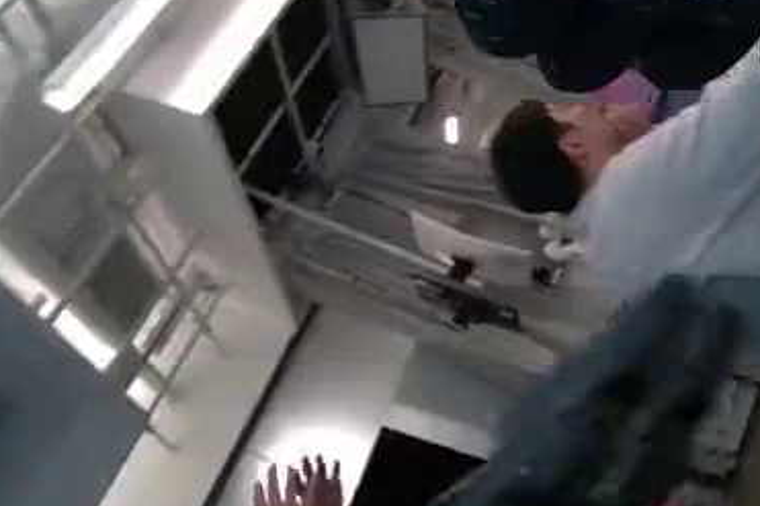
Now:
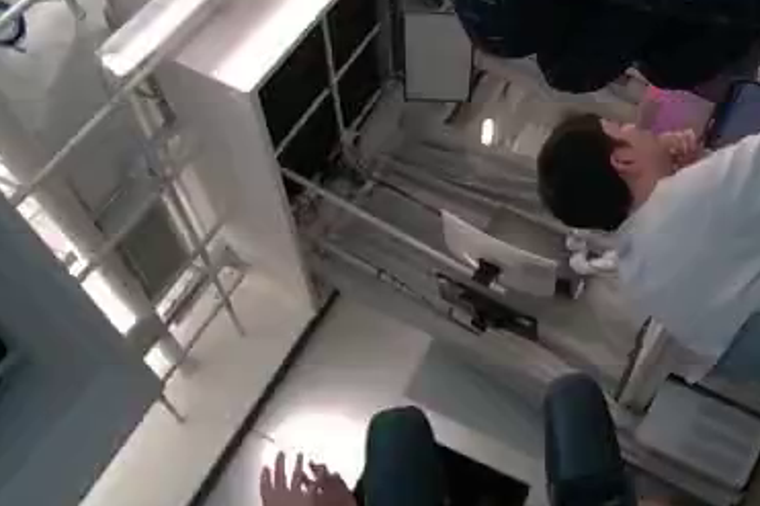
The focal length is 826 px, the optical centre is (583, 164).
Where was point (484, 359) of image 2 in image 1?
[470, 355]
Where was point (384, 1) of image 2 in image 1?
[331, 9]
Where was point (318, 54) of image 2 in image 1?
[270, 69]
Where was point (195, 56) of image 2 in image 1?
[144, 83]
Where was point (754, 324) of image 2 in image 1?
[714, 288]
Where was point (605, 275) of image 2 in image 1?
[578, 259]
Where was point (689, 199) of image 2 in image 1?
[637, 174]
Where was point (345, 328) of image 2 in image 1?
[328, 340]
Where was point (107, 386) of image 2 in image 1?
[92, 423]
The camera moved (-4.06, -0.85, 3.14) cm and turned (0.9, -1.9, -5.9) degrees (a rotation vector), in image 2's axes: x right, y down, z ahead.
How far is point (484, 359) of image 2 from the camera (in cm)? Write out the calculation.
Same point in image 1: (470, 355)
Lens distortion: small
Corrected for the turn = (470, 355) rotated by (-0.9, 1.9, 5.9) degrees = (478, 357)
Disparity in x = 478 − 484 = -6 px, too small to triangulate
Depth by eye ≈ 445.5 cm
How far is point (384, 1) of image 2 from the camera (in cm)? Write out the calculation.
Same point in image 1: (331, 9)
Lens distortion: small
Corrected for the turn = (331, 9) rotated by (-0.9, 1.9, 5.9) degrees = (378, 0)
Disparity in x = 378 − 384 = -6 px, too small to triangulate
Depth by eye ≈ 488.8 cm
